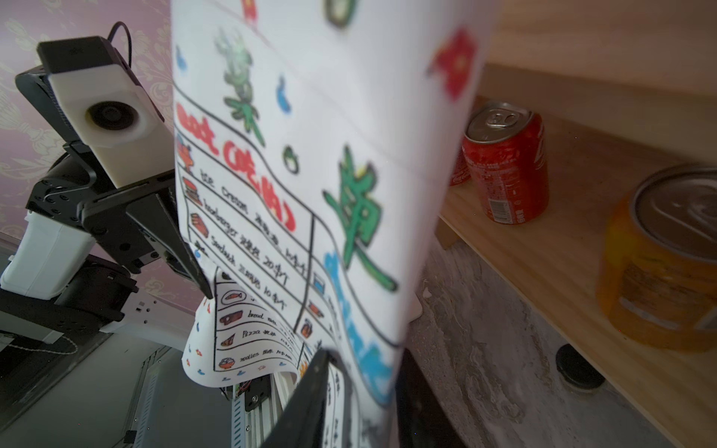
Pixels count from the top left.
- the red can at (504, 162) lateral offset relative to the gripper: 12.0 cm right
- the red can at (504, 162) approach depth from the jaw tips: 14.6 cm
